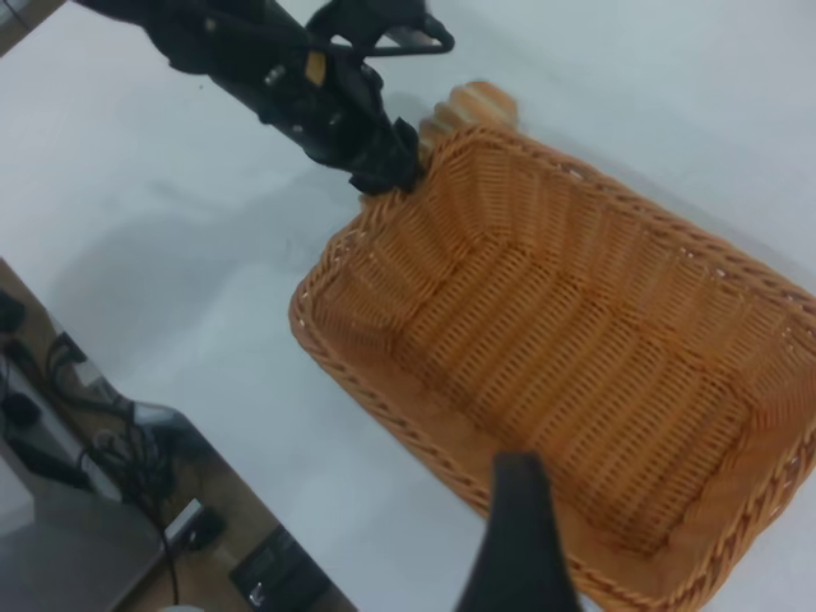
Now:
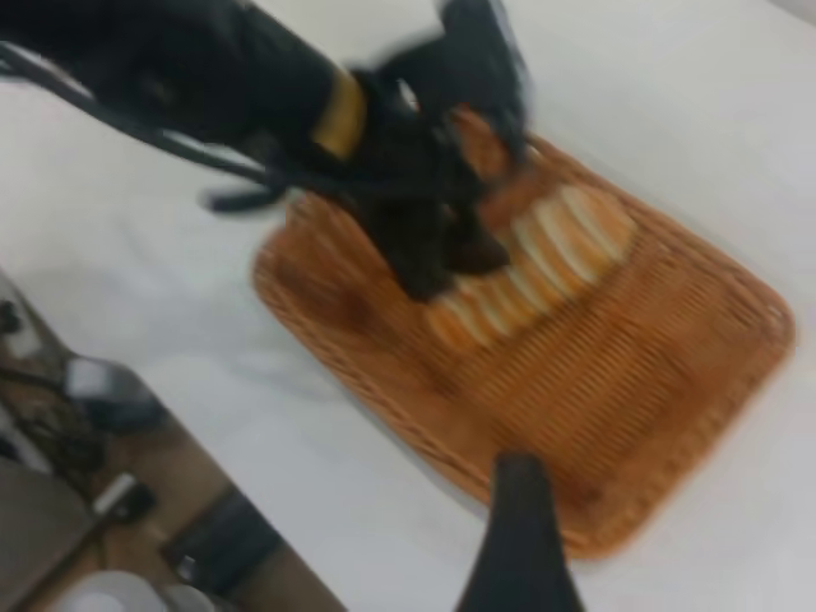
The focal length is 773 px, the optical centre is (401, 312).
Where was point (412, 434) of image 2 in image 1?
[458, 484]
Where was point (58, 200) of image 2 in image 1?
[104, 247]
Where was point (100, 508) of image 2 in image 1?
[171, 534]
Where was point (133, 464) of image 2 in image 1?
[201, 488]
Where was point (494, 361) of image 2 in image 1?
[545, 397]
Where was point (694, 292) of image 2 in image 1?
[758, 320]
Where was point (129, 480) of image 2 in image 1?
[198, 505]
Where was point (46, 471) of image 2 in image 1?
[117, 499]
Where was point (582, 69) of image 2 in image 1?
[628, 81]
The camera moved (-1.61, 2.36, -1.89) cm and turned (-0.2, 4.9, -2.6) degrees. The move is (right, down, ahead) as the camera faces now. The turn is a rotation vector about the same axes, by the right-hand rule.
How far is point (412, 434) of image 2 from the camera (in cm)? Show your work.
Match in image 1: (458, 484)
Lens distortion: small
With the camera's turn undone = (458, 484) rotated by (0.2, -4.9, 2.6) degrees = (384, 482)
Shift in y = 482 - 434 = 48 px
Pixels from centre = 482 - 312 = 170 px
Depth = (focal length × move down - pixels from centre × move ahead) / shift = (773 × 2.36 - 170 × (-1.89)) / 48 = (1824.28 - (-321.3)) / 48 = 2145.58 / 48 = 44.7 cm
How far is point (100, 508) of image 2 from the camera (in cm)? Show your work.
Match in image 1: (171, 534)
Lens distortion: small
With the camera's turn undone = (171, 534) rotated by (0.2, -4.9, 2.6) degrees = (87, 525)
Shift in y = 525 - 508 = 17 px
Pixels from centre = 525 - 312 = 213 px
Depth = (focal length × move down - pixels from centre × move ahead) / shift = (773 × 2.36 - 213 × (-1.89)) / 17 = (1824.28 - (-402.57)) / 17 = 2226.85 / 17 = 131.0 cm
